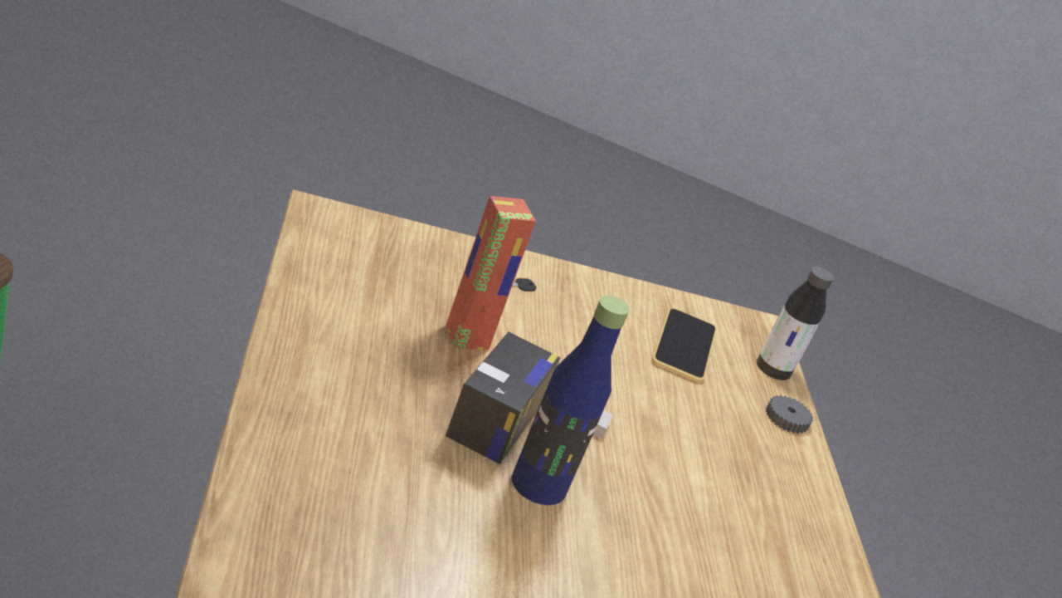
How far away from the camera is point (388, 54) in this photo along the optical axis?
13.987 ft

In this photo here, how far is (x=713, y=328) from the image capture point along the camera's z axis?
65.02 inches

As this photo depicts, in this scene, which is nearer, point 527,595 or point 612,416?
point 527,595

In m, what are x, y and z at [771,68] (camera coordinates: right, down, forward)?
(0.760, -0.729, 3.978)

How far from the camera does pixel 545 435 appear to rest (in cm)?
123.0

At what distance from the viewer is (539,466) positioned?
124.6cm

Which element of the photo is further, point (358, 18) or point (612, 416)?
point (358, 18)

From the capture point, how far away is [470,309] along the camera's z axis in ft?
4.650

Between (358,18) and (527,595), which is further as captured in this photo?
(358,18)

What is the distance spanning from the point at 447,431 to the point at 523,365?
0.347 feet

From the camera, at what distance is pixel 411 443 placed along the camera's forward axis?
1.284 meters

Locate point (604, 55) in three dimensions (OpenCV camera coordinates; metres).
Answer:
(0.240, -0.797, 4.113)

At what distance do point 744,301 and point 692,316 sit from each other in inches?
77.98

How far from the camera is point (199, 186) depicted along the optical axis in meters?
3.204

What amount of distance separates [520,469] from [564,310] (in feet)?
1.191

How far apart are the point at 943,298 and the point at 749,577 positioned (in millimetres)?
2985

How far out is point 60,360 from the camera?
2.509m
